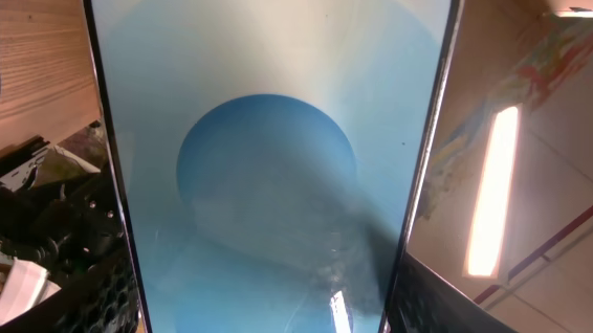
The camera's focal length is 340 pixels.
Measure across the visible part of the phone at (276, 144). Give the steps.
Actual size: about 6.8 cm
Opposite edges: (109, 144), (429, 144)
Apparent size = 429 - 109 = 320 px
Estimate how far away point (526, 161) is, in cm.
226.9
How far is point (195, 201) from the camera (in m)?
0.08
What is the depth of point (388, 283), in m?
0.08
